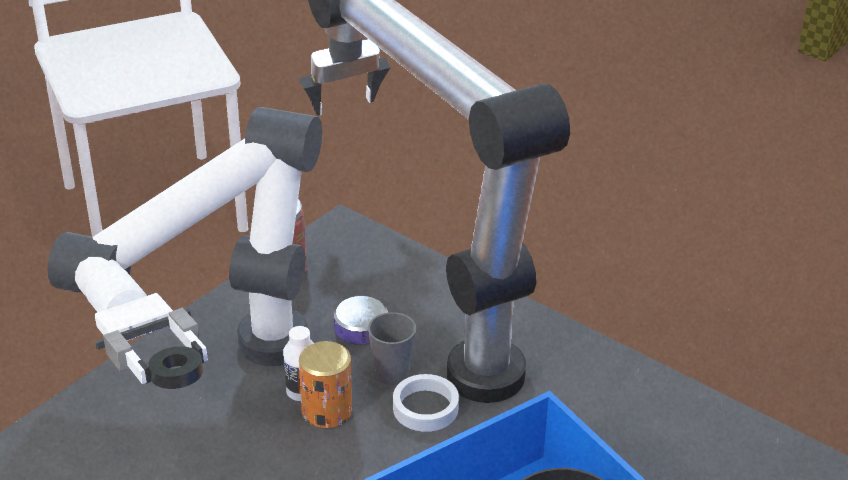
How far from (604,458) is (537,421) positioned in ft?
0.41

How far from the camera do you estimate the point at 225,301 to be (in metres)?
2.24

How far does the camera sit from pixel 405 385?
2051 millimetres

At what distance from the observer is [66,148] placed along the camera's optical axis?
12.369 feet

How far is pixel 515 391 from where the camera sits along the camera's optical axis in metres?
2.06

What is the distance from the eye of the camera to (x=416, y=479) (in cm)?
182.0

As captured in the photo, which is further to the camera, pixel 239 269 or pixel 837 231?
pixel 837 231

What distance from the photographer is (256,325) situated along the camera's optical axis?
6.898ft

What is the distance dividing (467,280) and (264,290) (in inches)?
12.34

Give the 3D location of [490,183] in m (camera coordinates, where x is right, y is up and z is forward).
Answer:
(0.087, 0.074, 1.821)

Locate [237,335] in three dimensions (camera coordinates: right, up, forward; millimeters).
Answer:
(-286, -147, 2129)

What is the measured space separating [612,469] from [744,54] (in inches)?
115.11

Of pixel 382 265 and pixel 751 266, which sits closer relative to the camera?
pixel 382 265

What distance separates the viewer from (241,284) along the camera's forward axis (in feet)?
6.71

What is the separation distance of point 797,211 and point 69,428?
7.807 feet

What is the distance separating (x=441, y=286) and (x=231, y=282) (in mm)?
387

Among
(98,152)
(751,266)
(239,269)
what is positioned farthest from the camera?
(98,152)

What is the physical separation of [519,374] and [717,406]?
0.30 m

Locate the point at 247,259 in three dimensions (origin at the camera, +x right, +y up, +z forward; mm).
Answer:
(-259, -29, 2031)

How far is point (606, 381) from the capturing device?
209.7 centimetres

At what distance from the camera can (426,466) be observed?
1.82 meters

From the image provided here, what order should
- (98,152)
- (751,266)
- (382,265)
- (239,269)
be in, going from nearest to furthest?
(239,269), (382,265), (751,266), (98,152)

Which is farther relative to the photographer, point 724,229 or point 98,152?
point 98,152
